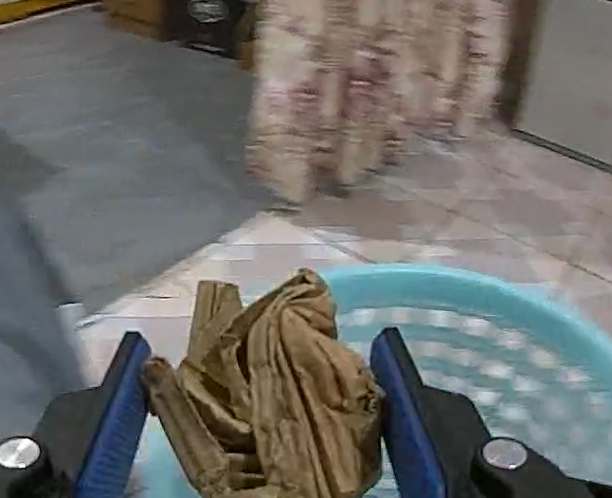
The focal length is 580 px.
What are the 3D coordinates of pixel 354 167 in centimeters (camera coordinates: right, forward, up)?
(11.1, 131.2, 18.3)

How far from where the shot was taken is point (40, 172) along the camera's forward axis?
4.386 ft

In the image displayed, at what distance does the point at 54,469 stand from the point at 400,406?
5.7 centimetres

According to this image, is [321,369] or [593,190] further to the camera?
[593,190]

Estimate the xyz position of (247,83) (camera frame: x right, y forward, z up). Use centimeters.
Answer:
(-19.3, 189.9, 55.5)

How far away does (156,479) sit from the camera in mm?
211

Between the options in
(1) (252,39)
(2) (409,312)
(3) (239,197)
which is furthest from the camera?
(1) (252,39)

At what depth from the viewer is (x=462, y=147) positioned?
64.63 inches

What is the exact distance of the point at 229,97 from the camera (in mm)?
1787

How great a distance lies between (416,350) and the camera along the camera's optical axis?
0.36 m

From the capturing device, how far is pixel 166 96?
1.77 meters

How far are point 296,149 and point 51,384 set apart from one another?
0.92m

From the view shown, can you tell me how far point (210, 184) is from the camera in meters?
1.36

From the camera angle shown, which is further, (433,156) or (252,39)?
(252,39)

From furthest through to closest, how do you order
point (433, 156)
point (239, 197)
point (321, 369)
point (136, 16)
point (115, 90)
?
point (136, 16) > point (115, 90) > point (433, 156) > point (239, 197) > point (321, 369)

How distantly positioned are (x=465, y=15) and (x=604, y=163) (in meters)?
0.67

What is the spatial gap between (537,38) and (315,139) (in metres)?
0.87

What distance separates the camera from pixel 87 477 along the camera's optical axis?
0.07 metres

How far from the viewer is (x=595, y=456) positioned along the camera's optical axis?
0.28 metres

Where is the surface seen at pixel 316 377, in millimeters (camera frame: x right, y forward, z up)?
(2, 108, -24)

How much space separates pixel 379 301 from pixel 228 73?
69.70 inches

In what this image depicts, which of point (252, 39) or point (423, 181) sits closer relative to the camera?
point (423, 181)

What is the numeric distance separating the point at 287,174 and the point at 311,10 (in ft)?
1.13
